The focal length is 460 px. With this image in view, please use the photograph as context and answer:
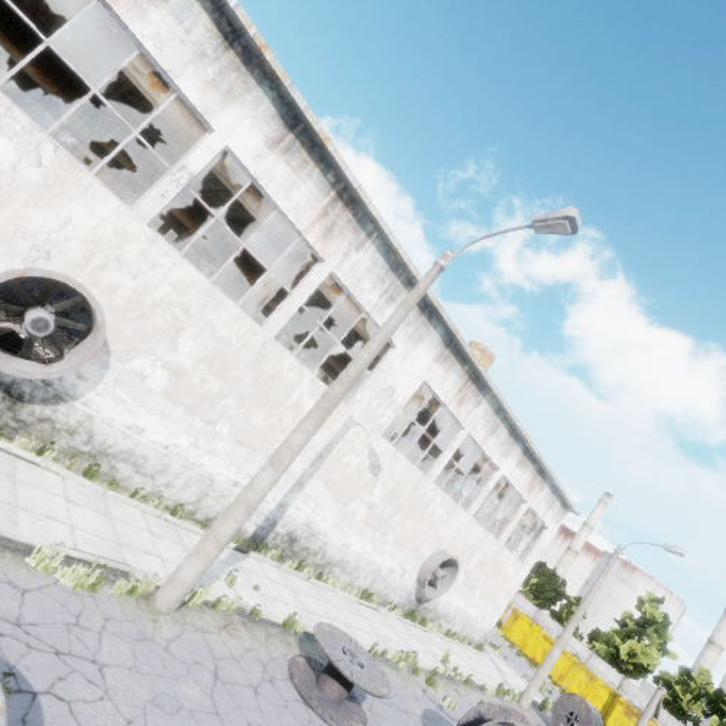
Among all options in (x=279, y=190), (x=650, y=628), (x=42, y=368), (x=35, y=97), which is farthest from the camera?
(x=650, y=628)

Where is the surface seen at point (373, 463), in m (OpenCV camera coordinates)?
(0.45, 3.70, 16.82)

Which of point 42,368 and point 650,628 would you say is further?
point 650,628

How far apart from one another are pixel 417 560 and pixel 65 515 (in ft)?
48.2

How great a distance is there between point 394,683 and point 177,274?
12355mm

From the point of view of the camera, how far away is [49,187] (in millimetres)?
9707

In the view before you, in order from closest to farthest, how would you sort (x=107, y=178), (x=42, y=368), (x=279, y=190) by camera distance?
1. (x=42, y=368)
2. (x=279, y=190)
3. (x=107, y=178)

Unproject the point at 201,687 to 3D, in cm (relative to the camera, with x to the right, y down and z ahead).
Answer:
(-250, 510, 729)

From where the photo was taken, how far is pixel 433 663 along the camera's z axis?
17.1 m

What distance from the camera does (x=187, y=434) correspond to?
12.6 m

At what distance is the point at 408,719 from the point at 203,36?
1648 centimetres

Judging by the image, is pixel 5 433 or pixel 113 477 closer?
pixel 5 433

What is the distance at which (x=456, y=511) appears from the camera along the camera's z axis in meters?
20.6

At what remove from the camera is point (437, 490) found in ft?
63.7

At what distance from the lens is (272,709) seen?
26.1ft

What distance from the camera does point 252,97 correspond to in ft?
36.9

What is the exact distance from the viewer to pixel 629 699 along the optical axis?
31512mm

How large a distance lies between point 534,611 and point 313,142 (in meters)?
47.3

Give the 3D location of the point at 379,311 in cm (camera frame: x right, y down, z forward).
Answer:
(59, -163, 1502)

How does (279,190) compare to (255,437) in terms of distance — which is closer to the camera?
(279,190)

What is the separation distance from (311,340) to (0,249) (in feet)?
73.9

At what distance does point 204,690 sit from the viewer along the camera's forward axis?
23.8ft

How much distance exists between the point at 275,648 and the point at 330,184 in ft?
37.6
